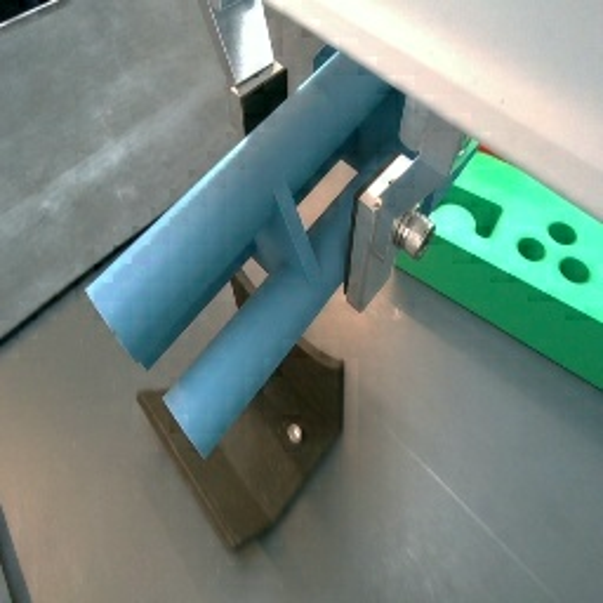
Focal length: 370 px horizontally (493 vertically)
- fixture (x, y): (255,453)
